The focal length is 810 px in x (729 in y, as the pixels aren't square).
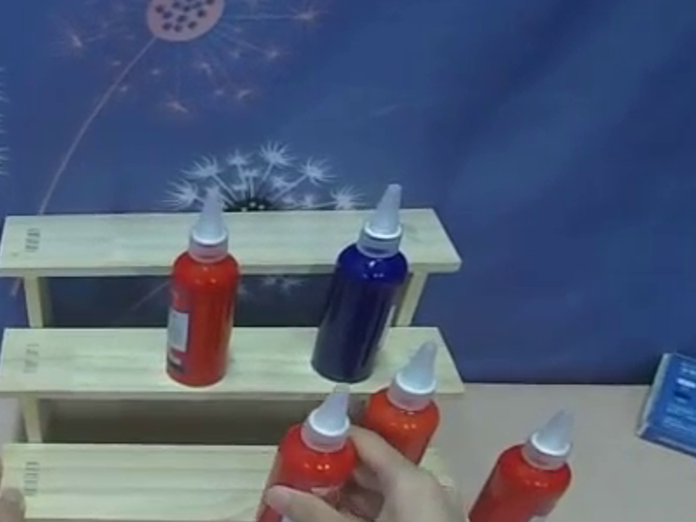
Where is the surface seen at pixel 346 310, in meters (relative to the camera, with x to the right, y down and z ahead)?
(-0.001, 0.032, 0.515)

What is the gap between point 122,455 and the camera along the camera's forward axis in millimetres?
542

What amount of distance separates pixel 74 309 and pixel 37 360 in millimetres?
123

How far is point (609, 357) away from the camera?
0.784 meters

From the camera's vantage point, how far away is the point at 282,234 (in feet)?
1.844

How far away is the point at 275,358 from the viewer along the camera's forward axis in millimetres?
557

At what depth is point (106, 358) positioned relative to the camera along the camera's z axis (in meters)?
0.519

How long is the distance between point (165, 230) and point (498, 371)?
0.343 meters

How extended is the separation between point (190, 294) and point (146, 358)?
0.088m

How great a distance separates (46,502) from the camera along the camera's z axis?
481 millimetres

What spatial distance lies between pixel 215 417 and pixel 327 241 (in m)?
0.158

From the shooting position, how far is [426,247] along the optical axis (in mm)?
590

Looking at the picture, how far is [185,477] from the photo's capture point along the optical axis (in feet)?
1.739

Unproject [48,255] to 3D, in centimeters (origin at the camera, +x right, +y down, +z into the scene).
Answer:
(-19.1, -0.8, 51.8)

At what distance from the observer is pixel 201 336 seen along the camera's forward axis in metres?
0.491

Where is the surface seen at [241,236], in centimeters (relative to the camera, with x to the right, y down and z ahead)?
(-6.8, -2.0, 55.3)

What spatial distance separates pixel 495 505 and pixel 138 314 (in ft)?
0.947

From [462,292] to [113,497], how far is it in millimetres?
325
